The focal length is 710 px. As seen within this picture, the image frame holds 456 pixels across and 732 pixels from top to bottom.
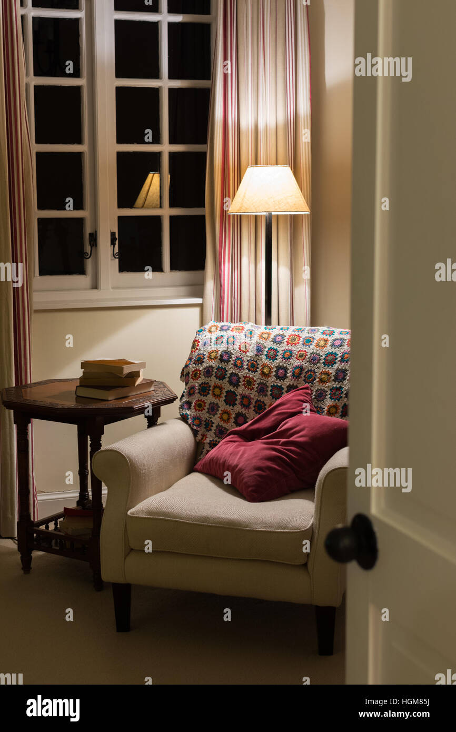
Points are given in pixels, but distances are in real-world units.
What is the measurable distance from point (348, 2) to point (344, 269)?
46.1 inches

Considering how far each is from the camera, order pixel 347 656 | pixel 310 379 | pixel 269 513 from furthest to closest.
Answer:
pixel 310 379
pixel 269 513
pixel 347 656

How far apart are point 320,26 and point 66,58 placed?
1.21 meters

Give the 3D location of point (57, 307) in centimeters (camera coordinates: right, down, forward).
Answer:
(-80, -27, 329)

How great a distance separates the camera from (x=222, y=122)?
335 cm

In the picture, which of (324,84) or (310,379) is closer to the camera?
(310,379)

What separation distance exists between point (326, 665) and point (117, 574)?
28.1 inches

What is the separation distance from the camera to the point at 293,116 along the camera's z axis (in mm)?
3381

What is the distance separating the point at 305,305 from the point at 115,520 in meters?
1.62

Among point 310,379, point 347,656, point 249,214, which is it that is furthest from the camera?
point 249,214

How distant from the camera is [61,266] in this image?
135 inches

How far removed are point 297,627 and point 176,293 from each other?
1.77 meters

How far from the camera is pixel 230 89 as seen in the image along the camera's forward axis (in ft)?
10.9

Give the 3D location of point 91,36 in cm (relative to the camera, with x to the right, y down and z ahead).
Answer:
(-64, -154, 330)

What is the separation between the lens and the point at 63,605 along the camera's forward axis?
2562mm

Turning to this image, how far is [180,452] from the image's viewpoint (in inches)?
103

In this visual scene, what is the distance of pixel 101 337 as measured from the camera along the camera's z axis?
11.1ft

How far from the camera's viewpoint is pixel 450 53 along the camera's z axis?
0.67 metres

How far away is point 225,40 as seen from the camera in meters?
3.31

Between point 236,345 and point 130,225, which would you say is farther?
point 130,225

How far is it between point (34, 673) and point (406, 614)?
5.48ft

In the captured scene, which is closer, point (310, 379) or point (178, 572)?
point (178, 572)

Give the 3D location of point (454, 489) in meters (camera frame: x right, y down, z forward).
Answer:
(0.22, 0.12, 0.69)
